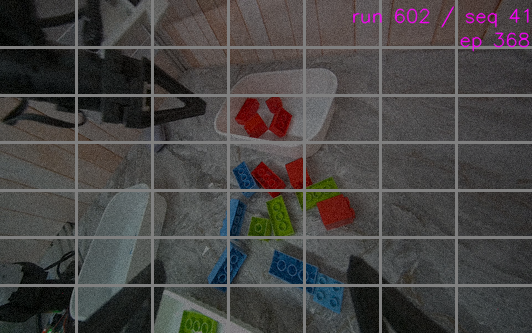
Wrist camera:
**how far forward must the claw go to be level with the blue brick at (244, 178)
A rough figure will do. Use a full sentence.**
Ignoring sideways offset, the blue brick at (244, 178) is ahead of the fingertips along the gripper's pointing direction by 26 cm.

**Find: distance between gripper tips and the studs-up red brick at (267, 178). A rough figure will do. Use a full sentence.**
The gap between the jaw tips and the studs-up red brick at (267, 178) is about 26 cm.

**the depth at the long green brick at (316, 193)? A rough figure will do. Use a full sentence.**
From the look of it, the long green brick at (316, 193) is 30 cm from the camera.

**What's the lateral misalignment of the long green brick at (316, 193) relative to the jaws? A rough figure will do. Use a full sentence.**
To line the gripper up with the long green brick at (316, 193), it needs to move 11 cm right.

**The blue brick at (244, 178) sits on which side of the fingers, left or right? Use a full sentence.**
Relative to my fingers, the blue brick at (244, 178) is on my left.

